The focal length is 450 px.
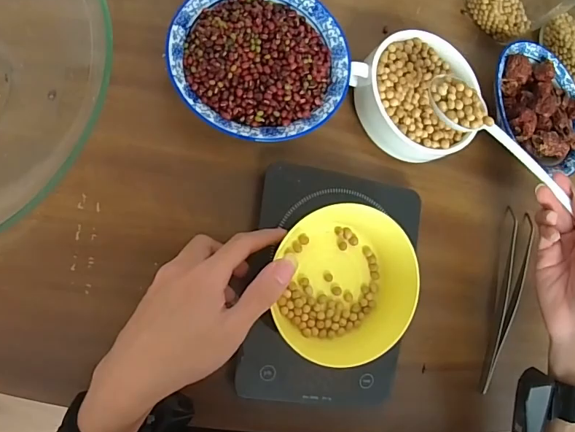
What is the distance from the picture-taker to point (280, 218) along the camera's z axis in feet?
1.172

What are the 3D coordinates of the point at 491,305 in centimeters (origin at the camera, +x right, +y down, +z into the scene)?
(21.8, 8.7, 43.2)

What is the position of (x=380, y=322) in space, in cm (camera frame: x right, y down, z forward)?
(7.7, 8.4, 35.2)

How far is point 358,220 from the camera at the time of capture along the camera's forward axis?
14.38 inches

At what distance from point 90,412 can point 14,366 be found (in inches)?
4.87

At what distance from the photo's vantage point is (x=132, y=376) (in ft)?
0.802

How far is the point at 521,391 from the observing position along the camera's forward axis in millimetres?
328

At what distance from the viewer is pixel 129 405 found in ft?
0.796

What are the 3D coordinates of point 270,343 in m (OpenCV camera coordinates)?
(-0.012, 0.101, 0.347)

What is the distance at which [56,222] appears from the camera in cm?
32.9

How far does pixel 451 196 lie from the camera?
417mm

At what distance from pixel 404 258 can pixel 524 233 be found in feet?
0.605

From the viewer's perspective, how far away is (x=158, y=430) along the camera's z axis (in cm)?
28.8

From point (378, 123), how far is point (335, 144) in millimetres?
50

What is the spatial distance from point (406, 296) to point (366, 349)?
2.00 inches

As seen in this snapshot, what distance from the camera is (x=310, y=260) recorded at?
1.172 ft
